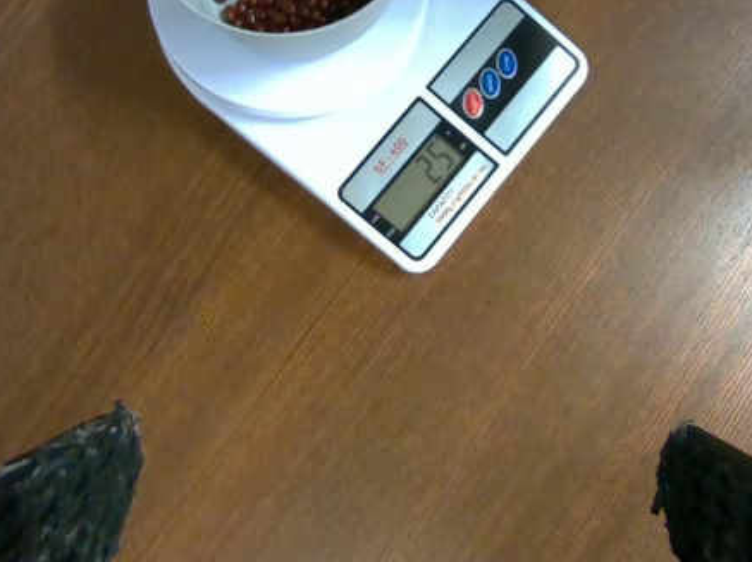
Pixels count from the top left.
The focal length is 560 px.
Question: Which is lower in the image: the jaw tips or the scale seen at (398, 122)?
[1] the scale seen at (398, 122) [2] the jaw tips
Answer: 2

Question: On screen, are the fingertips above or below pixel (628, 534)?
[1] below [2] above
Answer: 2

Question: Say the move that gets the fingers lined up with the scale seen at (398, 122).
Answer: Left 0.5 centimeters / up 0.6 centimeters.

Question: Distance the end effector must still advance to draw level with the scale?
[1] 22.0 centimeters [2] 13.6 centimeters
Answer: 1

